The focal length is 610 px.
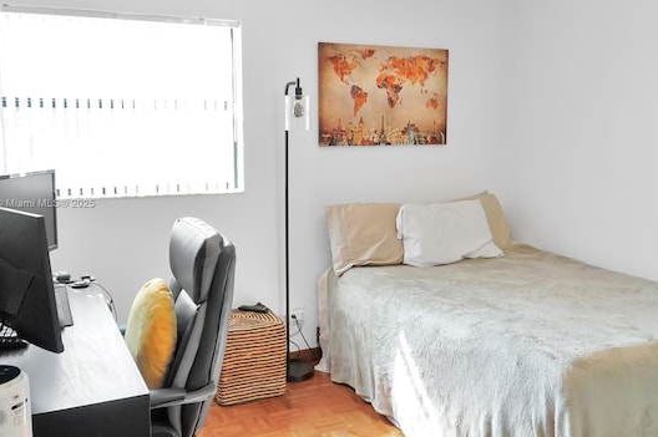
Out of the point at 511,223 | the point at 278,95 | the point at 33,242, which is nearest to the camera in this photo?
the point at 33,242

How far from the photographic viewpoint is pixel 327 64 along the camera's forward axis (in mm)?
3636

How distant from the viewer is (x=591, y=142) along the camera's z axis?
3.63 meters

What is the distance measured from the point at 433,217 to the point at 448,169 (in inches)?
21.3

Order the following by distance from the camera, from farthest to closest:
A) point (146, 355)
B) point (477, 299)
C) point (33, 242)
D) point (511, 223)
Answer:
point (511, 223)
point (477, 299)
point (146, 355)
point (33, 242)

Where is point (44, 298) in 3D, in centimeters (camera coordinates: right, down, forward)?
(-68, 19, 148)

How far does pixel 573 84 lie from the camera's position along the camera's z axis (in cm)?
371

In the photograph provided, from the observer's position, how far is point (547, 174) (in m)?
3.94

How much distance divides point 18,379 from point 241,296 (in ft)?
8.03

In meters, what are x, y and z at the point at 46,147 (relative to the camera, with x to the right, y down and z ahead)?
(-1.45, -0.37, 3.15)

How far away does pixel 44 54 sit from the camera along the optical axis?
3.09 m

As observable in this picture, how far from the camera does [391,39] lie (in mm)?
3798

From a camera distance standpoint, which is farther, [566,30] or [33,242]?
[566,30]

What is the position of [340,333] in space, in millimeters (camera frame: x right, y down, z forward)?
(68, 653, 3496)

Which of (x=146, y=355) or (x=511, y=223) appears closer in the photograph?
(x=146, y=355)

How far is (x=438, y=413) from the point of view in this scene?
104 inches

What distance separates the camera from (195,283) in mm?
1939

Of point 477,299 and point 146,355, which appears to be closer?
point 146,355

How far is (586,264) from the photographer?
11.8ft

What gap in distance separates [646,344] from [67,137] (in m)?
2.83

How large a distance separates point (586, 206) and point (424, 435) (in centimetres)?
180

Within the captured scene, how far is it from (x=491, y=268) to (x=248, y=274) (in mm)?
1408

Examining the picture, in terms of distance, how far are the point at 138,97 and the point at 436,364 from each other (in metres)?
2.08
